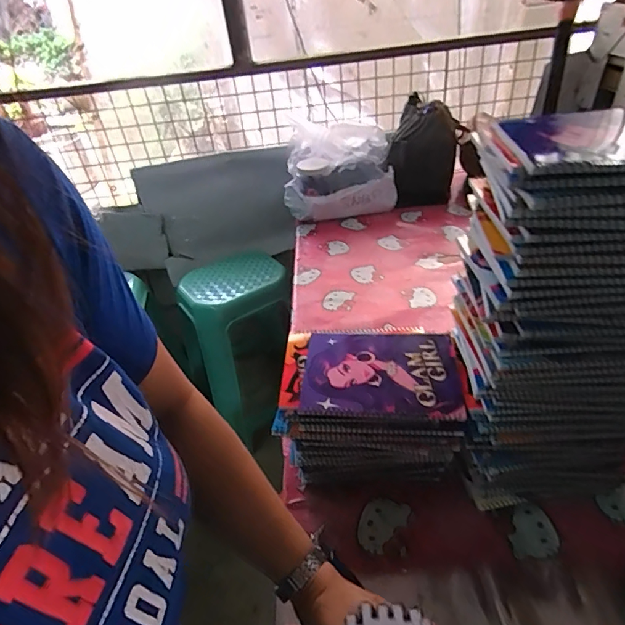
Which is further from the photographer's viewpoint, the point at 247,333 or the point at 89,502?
the point at 247,333

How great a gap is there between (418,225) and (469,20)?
1.409 metres

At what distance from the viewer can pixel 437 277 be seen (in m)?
1.037

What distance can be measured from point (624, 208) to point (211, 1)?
180.1cm

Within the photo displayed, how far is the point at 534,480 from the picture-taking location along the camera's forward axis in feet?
1.836

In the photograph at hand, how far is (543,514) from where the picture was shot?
1.863 ft

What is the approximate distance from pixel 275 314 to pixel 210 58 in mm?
1040

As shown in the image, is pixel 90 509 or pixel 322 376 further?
pixel 322 376

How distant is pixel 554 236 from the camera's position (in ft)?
1.208

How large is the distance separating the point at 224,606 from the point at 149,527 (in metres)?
1.147

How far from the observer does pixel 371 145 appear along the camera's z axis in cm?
132.1

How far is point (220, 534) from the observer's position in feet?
1.389

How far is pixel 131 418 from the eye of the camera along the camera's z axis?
0.268 m

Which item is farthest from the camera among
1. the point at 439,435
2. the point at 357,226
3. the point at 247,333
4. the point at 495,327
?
the point at 247,333

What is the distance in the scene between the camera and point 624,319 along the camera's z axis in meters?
0.411

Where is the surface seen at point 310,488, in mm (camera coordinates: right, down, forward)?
(-3, 249, 617)

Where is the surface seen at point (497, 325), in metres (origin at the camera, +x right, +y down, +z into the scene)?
(0.191, 0.013, 0.450)

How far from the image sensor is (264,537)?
413mm

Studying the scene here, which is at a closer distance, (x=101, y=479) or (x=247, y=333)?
(x=101, y=479)

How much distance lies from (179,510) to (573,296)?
37.6cm

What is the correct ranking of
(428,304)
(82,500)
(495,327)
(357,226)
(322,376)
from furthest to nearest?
(357,226) → (428,304) → (322,376) → (495,327) → (82,500)

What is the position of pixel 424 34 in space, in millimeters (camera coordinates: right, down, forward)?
(515, -1280, 2008)

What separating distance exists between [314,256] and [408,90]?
0.664 metres
